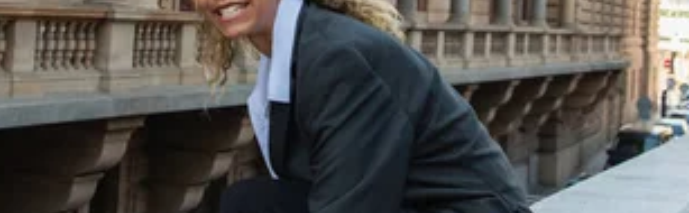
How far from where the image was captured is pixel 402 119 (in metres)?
2.21

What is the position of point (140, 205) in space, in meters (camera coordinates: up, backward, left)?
(-1.33, -14.24, 2.74)

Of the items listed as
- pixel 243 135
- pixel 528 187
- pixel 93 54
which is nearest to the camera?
pixel 93 54

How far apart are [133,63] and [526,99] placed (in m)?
17.0

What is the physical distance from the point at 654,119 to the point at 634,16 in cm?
775

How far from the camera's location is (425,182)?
7.64 feet

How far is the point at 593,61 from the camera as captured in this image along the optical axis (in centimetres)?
3385

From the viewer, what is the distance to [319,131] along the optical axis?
2.24m

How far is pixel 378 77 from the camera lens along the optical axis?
7.26 ft

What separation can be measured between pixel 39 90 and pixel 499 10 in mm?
16837

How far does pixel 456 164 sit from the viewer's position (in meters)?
2.35

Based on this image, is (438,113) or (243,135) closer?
(438,113)

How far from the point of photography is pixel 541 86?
27707 mm

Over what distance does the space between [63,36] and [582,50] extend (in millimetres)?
24674

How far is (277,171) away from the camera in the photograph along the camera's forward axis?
2569 mm

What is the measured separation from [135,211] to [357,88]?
1239cm

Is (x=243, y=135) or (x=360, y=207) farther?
(x=243, y=135)

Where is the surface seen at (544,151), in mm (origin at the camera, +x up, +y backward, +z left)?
(-1353, -33172, -6026)

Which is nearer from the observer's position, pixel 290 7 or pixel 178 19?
pixel 290 7

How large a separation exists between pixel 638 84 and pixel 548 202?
152 ft

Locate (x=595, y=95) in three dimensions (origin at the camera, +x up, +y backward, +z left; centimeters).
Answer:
(39, -3670, -837)

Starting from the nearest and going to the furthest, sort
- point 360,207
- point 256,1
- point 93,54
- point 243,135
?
point 360,207 < point 256,1 < point 93,54 < point 243,135

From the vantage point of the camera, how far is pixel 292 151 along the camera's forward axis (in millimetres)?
2489
